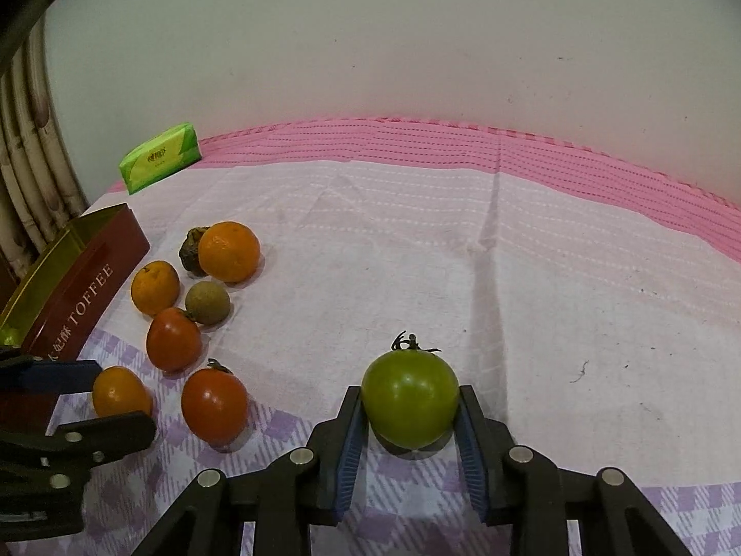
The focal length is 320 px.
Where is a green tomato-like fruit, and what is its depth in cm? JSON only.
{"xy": [408, 386], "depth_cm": 9.8}
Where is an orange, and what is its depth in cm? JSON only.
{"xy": [229, 247], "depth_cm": 15.8}
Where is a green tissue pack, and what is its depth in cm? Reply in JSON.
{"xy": [160, 157], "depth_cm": 31.2}
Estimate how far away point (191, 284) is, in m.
0.179
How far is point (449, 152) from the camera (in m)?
0.294
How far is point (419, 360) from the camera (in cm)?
10.5
